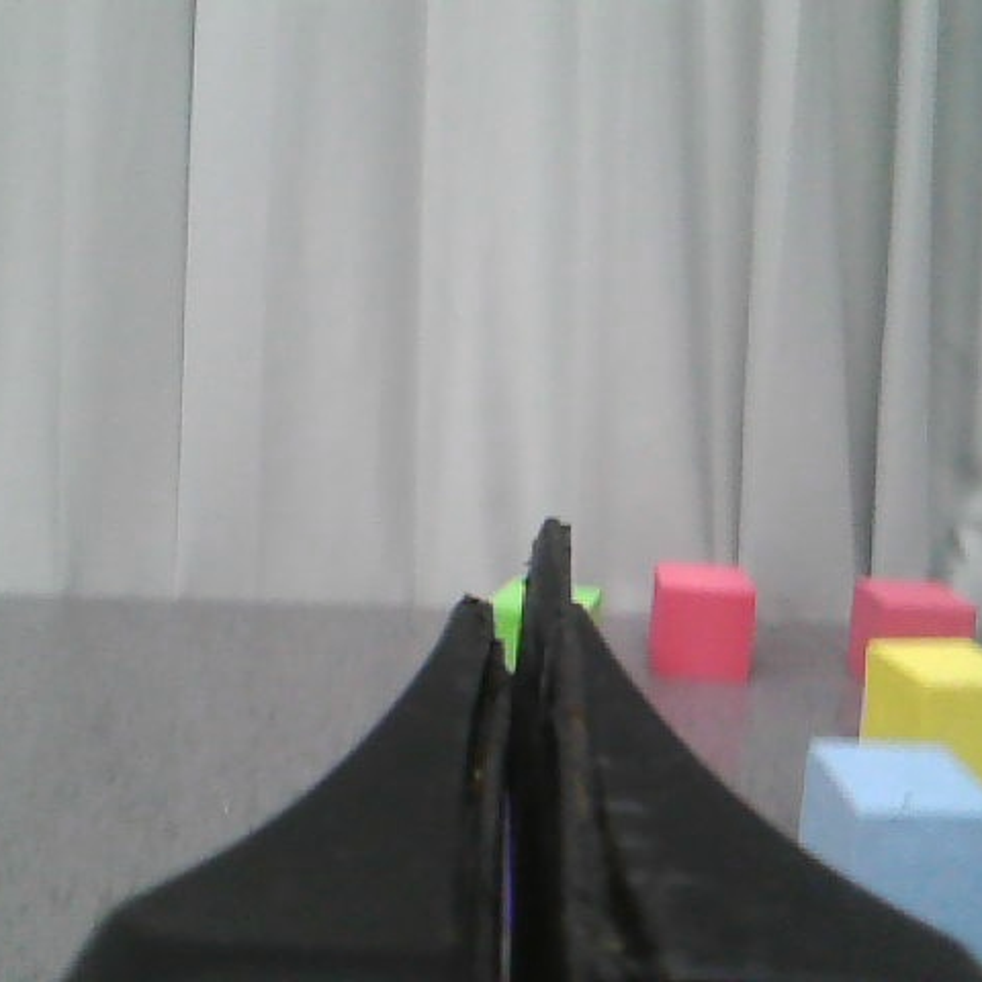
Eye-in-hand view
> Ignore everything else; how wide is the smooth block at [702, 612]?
The smooth block at [702, 612] is approximately 6.6cm in width.
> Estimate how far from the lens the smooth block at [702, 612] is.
The depth of the smooth block at [702, 612] is 65.9cm.
